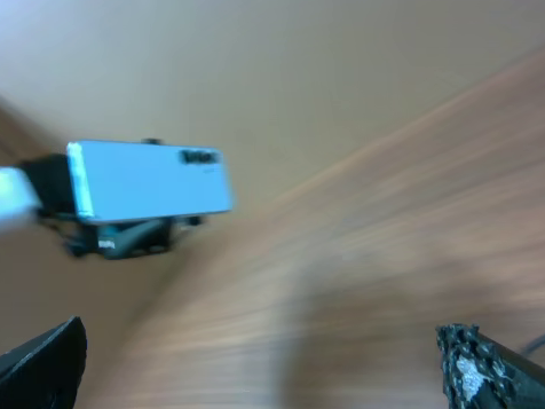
<question>Tell me how much more distant pixel (25, 102) is than pixel (173, 40).</question>
<answer>~260 millimetres.</answer>
